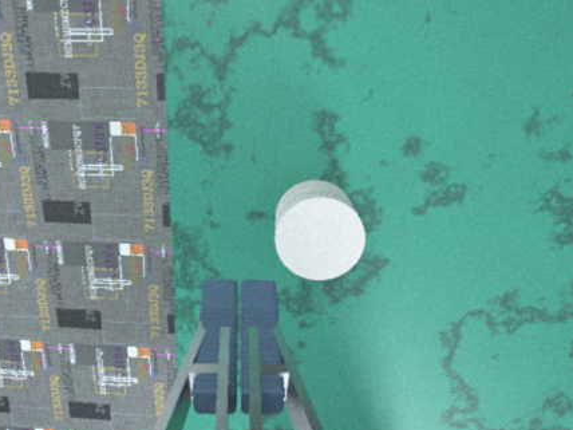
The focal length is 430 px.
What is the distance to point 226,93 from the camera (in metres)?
0.235

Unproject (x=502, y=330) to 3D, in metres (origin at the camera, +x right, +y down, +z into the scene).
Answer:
(0.134, 0.072, 0.288)

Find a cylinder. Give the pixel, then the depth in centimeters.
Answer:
(317, 231), 22.6 centimeters

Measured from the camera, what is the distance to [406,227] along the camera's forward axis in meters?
0.264

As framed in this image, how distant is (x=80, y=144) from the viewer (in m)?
0.928

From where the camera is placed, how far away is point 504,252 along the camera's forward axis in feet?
0.887

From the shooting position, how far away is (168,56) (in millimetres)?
227

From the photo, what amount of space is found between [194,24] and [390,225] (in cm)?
16.1

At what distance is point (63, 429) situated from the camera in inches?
47.26

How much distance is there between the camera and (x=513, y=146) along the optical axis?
0.817 feet

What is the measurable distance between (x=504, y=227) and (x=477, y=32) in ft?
0.365

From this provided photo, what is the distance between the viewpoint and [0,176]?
0.948 meters

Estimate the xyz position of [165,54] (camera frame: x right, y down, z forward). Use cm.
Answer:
(-6.8, -9.0, 22.7)

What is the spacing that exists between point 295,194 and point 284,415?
0.555 ft
